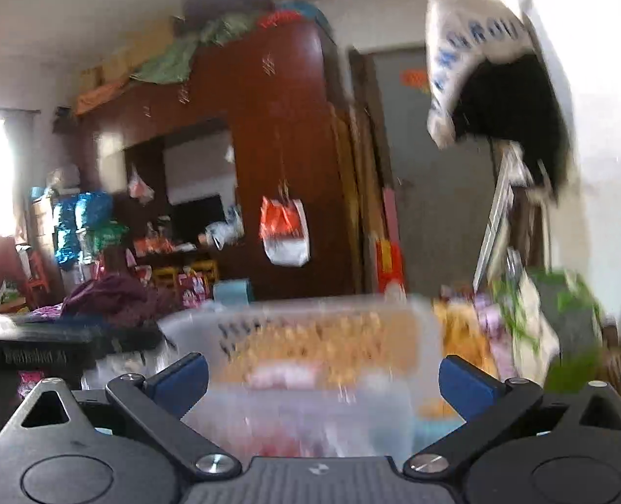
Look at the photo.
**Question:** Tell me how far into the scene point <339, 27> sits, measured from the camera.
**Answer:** Around 269.7 centimeters.

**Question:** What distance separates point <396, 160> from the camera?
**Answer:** The camera is 257.8 centimeters from point <396, 160>.

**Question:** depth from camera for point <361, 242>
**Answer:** It's 262.9 centimeters away.

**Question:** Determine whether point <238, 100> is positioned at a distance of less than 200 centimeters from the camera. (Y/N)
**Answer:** N.

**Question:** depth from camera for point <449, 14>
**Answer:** Roughly 101.3 centimeters.

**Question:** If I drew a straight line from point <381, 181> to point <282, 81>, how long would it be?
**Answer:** Best guess: 105.4 centimeters.

